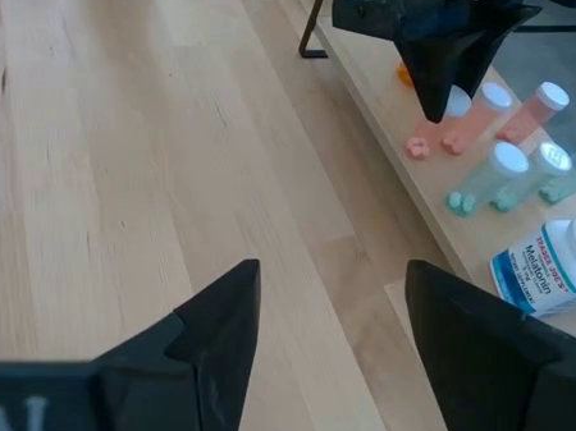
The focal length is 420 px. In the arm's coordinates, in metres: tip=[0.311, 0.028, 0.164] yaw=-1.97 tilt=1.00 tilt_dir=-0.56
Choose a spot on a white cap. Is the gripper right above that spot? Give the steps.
White cap: at (552, 95)
Spot straight below the gripper: (234, 413)
Error right in the picture ≈ 0.232 m
Error up in the picture ≈ 0.237 m
Picture right, in the arm's axes = (cos(yaw), sin(yaw)) = (cos(-1.97), sin(-1.97)) = (-0.389, -0.921)
Picture up, in the arm's axes = (-sin(yaw), cos(yaw)) = (0.921, -0.389)
Move = error right × picture right + error up × picture up = 0.232 × (-0.389, -0.921) + 0.237 × (0.921, -0.389) = (0.128, -0.306) m
New position = tip + move = (0.311, 0.028) + (0.128, -0.306) = (0.439, -0.278) m
Distance to move = √(0.128² + (-0.306)²) = 0.332 m
Lined up (within 0.02 m)? 0.332 ≥ 0.02, so no
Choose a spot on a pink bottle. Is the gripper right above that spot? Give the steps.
Pink bottle: at (492, 101)
Spot straight below the gripper: (234, 413)
Error right in the picture ≈ 0.165 m
Error up in the picture ≈ 0.208 m
Picture right, in the arm's axes = (cos(yaw), sin(yaw)) = (cos(-1.97), sin(-1.97)) = (-0.389, -0.921)
Picture up, in the arm's axes = (-sin(yaw), cos(yaw)) = (0.921, -0.389)
Move = error right × picture right + error up × picture up = 0.165 × (-0.389, -0.921) + 0.208 × (0.921, -0.389) = (0.127, -0.233) m
New position = tip + move = (0.311, 0.028) + (0.127, -0.233) = (0.438, -0.205) m
Distance to move = √(0.127² + (-0.233)²) = 0.265 m
Lined up (within 0.02 m)? 0.265 ≥ 0.02, so no
